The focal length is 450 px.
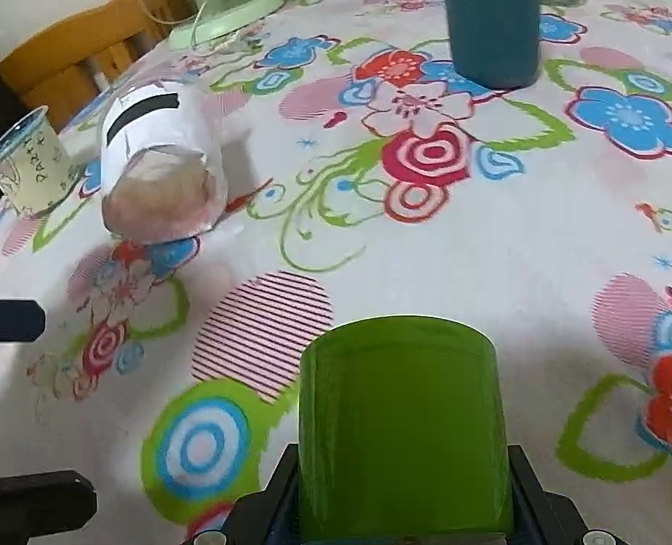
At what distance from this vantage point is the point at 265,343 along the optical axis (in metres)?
0.168

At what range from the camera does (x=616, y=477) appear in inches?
3.98

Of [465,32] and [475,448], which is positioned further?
[465,32]

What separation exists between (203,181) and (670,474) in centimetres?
21.9

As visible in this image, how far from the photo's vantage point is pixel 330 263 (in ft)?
0.608

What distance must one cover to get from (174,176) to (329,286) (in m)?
0.090

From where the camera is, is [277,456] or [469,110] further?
[469,110]

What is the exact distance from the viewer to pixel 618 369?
12.3 cm

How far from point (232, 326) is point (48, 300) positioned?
0.492ft

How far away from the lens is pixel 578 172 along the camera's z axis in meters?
0.188

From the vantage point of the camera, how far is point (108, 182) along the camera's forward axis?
18.4cm

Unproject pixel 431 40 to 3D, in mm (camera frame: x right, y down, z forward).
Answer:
(72, -200, 335)

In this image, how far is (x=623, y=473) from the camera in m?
0.101

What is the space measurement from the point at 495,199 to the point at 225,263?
4.94 inches

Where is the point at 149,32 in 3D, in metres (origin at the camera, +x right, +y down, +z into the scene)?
(-0.345, -0.439, 0.669)

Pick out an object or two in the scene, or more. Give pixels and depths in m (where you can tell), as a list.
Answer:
- small paper cup (26, 161)
- green cup (402, 429): 0.080 m
- white jar (161, 169): 0.186 m

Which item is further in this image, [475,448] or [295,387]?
[295,387]

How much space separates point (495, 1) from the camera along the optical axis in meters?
0.211
